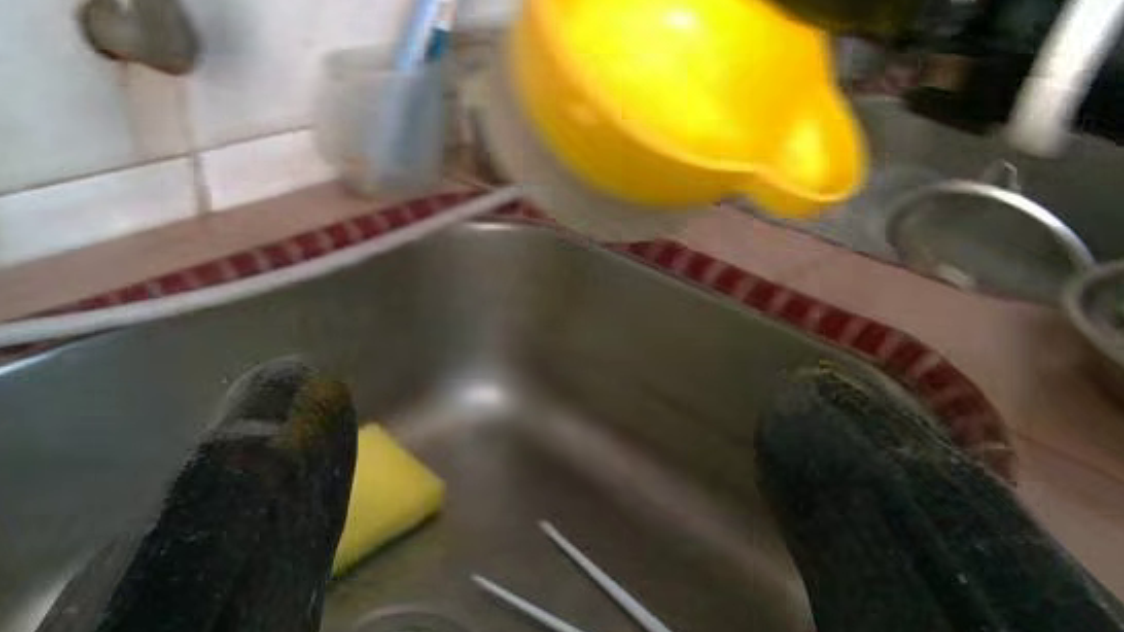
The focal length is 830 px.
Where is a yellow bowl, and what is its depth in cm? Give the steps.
Pixel: (676, 91)
Edge pixels: (511, 36), (824, 36)
Span in pixels = 824 - 511 = 313 px
True span ≈ 10.0 cm
Depth = focal length * true span / span in pixels = 830 * 10.0 / 313 = 26.5 cm
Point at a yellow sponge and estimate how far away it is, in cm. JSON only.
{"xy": [396, 493], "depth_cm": 48.7}
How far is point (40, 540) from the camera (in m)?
0.40
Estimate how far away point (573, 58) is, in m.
0.24
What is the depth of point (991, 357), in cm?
36.2
